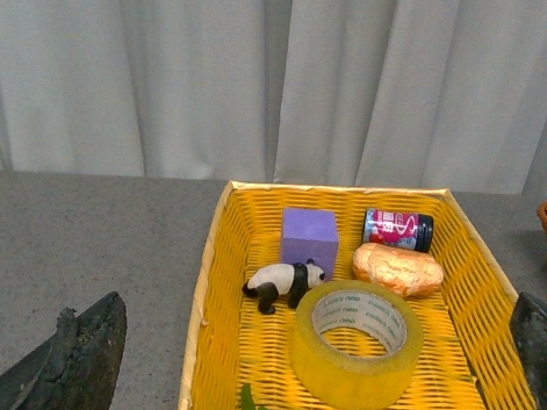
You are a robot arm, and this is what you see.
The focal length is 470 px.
(1) Estimate the camera's range to the spot at (297, 228). Roughly is fine.
Solution: About 50 centimeters from the camera.
(2) Length of the straight line joining the spot at (45, 211) and the spot at (519, 134)? Roughly is fine.
Solution: Close to 69 centimeters.
(3) Can you tell if the spot at (45, 211) is more than 27 centimeters away from the camera? Answer yes or no.
Solution: Yes
(4) What's the distance from my viewpoint to the spot at (196, 11)? Roughly is fine.
Solution: Somewhere near 60 centimeters.
(5) distance from camera to the spot at (14, 129)? Roughly is fine.
Solution: Looks like 69 centimeters.
(6) Guess how far the spot at (519, 134) is from the lens. Roughly is fine.
Solution: 69 centimeters.
(7) distance camera the spot at (266, 117)
Roughly is fine.
Solution: Somewhere near 69 centimeters.
(8) The spot at (512, 289) is less than 80 centimeters from camera, true? Answer yes or no.
Solution: Yes
